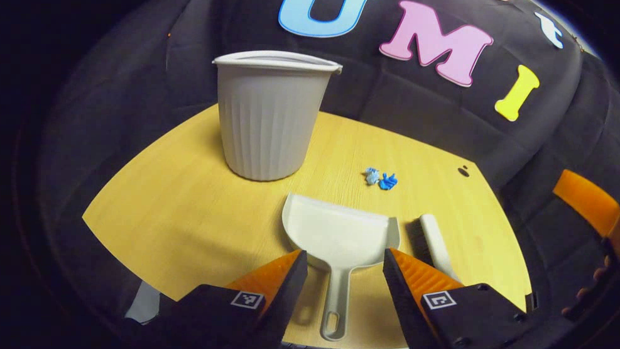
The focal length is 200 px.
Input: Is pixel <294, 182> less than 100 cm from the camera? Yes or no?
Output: Yes.
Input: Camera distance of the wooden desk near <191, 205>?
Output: 32.3 cm.
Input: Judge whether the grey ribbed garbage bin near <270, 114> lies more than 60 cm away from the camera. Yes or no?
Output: No.
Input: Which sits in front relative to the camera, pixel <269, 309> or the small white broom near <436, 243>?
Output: Pixel <269, 309>.
